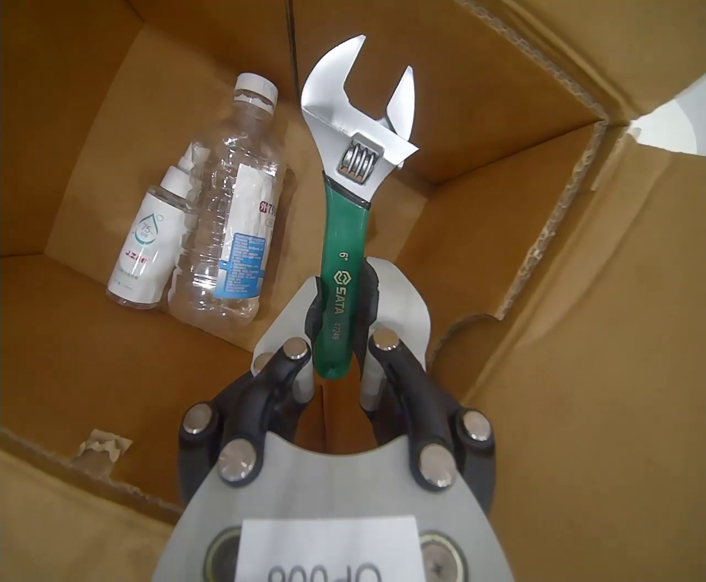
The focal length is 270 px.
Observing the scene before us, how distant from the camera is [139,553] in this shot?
0.319ft

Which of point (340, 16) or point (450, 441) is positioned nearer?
point (450, 441)

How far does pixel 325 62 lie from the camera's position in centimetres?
8.8

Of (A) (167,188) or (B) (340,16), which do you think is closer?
(B) (340,16)

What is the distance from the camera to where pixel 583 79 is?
0.283 feet

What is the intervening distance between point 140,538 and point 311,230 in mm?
214

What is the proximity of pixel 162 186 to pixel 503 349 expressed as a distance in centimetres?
24.0

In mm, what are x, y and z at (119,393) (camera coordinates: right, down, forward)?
(-124, 61, 142)

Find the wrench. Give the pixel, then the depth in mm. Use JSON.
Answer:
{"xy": [347, 220], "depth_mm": 110}

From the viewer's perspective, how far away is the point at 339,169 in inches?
3.90

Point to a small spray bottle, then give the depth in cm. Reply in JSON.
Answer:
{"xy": [144, 236], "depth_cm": 19.4}

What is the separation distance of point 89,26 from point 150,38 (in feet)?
0.154

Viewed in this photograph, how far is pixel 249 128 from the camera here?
0.188 metres

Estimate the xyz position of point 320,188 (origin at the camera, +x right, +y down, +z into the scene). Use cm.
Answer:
(-2.0, -8.4, 23.2)

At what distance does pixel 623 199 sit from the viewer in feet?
0.297

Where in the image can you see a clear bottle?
[231,231]

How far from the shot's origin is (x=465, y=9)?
0.084 metres

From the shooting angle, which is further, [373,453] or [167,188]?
[167,188]

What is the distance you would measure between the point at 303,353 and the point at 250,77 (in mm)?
197

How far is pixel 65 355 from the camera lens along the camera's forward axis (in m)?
0.144
